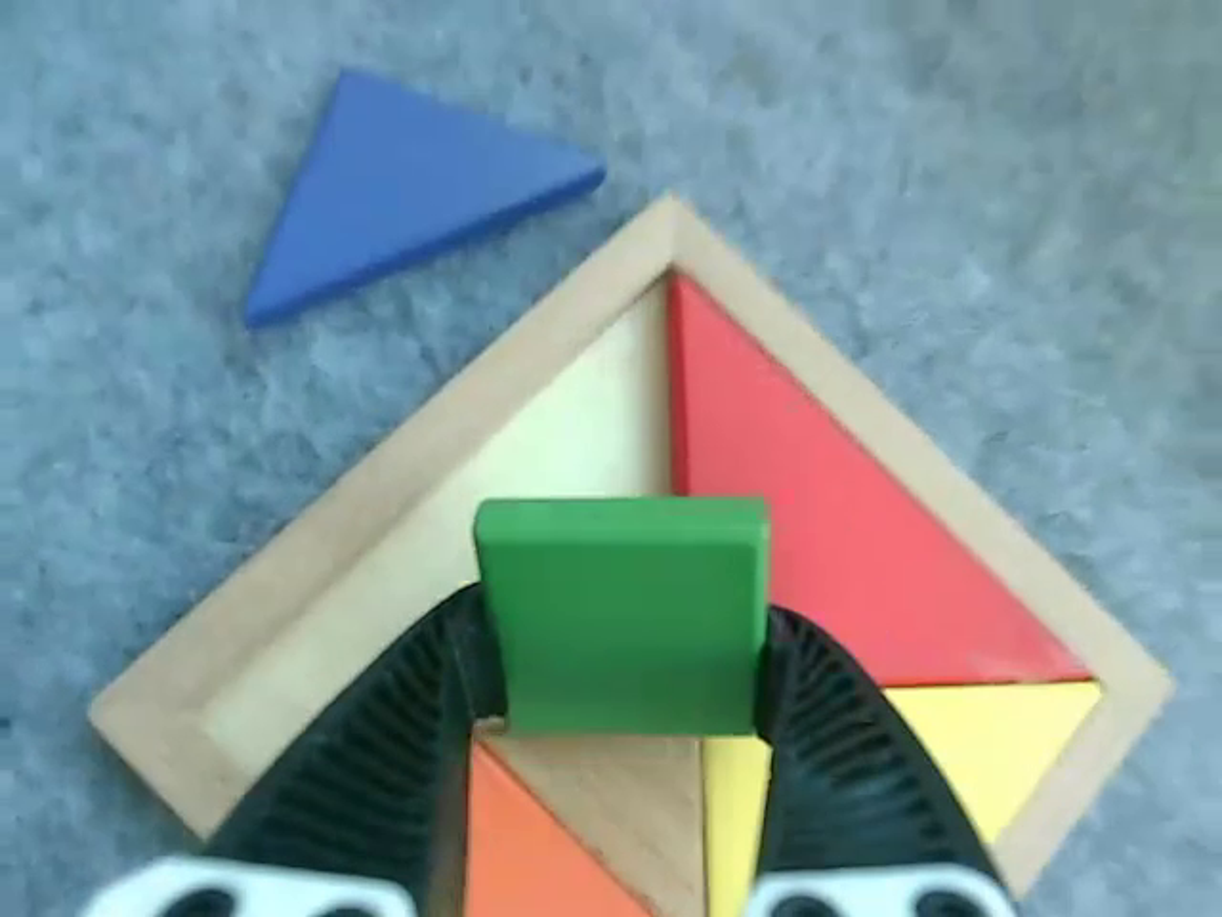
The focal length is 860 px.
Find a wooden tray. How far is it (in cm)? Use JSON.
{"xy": [380, 486], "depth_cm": 13.2}
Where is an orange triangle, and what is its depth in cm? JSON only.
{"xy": [527, 849], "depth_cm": 12.5}
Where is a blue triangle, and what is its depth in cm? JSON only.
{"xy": [392, 193], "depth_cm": 14.0}
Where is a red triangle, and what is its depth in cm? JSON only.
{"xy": [820, 514], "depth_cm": 14.1}
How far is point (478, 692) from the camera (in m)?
0.11
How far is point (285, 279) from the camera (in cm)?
13.4
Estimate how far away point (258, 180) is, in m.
0.15
